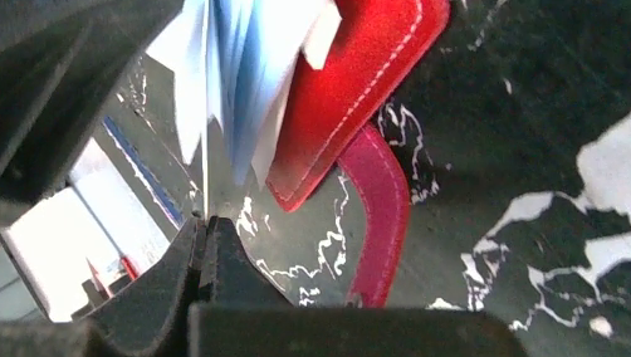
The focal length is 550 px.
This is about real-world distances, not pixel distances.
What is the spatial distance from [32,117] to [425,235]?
0.327 ft

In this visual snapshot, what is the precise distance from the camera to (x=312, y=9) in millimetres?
109

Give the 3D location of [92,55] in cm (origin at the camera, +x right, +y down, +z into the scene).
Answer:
(-5.6, -3.1, 13.0)

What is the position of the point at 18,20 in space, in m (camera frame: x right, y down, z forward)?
(-0.059, -0.031, 0.100)

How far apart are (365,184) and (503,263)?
0.122 ft

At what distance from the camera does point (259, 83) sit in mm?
131

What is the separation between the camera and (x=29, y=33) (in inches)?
4.08

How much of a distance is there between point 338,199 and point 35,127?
0.088 meters

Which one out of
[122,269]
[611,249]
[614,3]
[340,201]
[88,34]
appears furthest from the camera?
[122,269]

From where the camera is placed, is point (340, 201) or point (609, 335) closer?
point (609, 335)

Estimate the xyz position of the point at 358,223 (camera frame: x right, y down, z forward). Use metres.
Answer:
(0.012, 0.013, 0.163)

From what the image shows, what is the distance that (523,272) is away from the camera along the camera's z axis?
0.122m

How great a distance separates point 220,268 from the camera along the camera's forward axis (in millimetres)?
99

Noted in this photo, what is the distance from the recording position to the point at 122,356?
0.041 metres

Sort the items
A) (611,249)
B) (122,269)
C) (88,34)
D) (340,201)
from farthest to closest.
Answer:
(122,269) → (340,201) → (88,34) → (611,249)

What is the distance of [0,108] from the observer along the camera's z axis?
0.118 m

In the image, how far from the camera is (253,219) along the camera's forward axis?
0.748 ft

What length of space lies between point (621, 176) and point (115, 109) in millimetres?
278

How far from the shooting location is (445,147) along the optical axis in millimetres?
119

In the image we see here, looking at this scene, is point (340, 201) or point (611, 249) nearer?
point (611, 249)

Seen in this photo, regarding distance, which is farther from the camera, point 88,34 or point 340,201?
point 340,201

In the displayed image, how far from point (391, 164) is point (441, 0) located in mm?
44

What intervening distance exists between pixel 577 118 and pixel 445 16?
0.027m
